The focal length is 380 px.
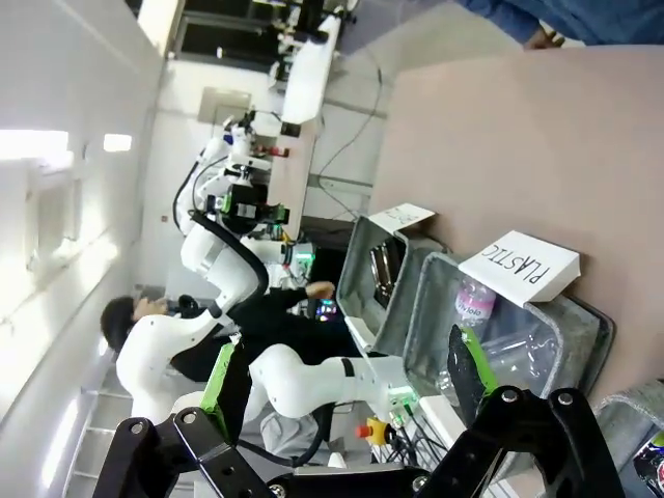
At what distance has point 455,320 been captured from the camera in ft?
1.945

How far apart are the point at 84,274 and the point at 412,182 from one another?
3.622 m

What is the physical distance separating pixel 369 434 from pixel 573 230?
34.14 inches

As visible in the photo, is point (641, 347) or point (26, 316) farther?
point (26, 316)

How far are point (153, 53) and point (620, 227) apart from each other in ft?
18.505

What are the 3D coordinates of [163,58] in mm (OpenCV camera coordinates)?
(-2608, -3062, 4909)

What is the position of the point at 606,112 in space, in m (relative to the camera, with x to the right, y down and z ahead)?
(0.335, -0.175, 0.351)

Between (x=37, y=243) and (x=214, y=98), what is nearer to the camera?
(x=37, y=243)

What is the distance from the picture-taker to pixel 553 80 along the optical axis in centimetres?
43.3

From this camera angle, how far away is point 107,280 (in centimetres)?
411.4

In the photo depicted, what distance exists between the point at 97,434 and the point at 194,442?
12.231 ft

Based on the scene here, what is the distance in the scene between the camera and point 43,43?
5.474ft

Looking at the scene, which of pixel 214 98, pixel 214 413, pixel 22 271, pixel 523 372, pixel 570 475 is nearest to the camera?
pixel 570 475

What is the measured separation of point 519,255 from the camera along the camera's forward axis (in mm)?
423

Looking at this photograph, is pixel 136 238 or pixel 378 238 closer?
pixel 378 238

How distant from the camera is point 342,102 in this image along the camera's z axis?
2558 millimetres

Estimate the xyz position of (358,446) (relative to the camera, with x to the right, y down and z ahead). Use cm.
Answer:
(13.5, 96.3, 175.1)

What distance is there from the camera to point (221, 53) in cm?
513.7

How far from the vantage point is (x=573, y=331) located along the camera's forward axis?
1.031 feet

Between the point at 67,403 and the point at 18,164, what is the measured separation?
2264 millimetres

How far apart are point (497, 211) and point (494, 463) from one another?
0.537 metres

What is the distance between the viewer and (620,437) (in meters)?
0.268

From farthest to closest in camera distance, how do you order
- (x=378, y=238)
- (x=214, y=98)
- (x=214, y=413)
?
(x=214, y=98) → (x=378, y=238) → (x=214, y=413)
